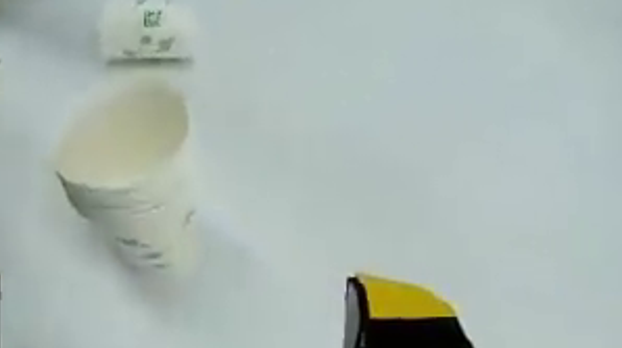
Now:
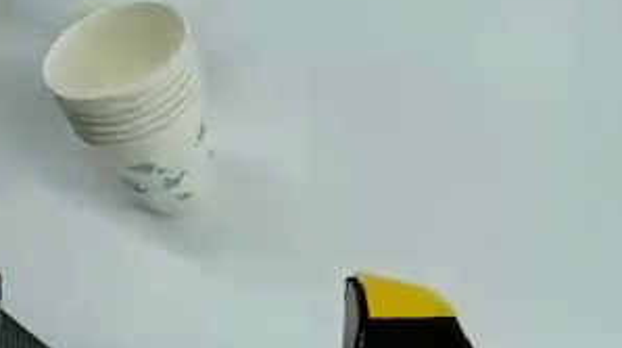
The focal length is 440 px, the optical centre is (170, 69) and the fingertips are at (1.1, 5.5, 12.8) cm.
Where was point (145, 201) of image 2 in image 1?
[129, 260]
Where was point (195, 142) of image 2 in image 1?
[182, 224]
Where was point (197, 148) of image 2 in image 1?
[183, 229]
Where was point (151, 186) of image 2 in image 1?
[135, 255]
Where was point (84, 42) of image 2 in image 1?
[90, 127]
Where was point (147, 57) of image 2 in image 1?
[145, 154]
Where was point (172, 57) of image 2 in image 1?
[169, 158]
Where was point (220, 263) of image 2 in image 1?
[194, 333]
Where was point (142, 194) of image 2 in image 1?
[127, 257]
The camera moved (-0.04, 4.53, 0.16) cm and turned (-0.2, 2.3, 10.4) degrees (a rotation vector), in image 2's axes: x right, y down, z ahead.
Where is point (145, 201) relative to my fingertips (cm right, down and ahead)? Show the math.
In image 1: (129, 260)
Lens distortion: too large to triangulate
Depth ≈ 25.8 cm
Right of the camera ≈ -1.5 cm
Down from the camera ≈ 8.0 cm
Offset = (right, down, depth) − fingertips = (-1.5, 8.0, 25.8) − (1.1, 5.5, 12.8) = (-2.6, 2.5, 13.0) cm
If I closed now, would that point be between the fingertips? no
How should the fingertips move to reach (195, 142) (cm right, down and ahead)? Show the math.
In image 1: (182, 224)
Lens distortion: too large to triangulate
Depth ≈ 23.2 cm
Right of the camera = (x − centre x) × depth / focal length = (195 − 170) × 23.2 / 440 = 1.3 cm
Down from the camera = (y − centre y) × depth / focal length = (142 − 69) × 23.2 / 440 = 3.8 cm
Offset = (right, down, depth) − fingertips = (1.3, 3.8, 23.2) − (1.1, 5.5, 12.8) = (0.2, -1.7, 10.4) cm
If I closed now, would that point be between the fingertips? no
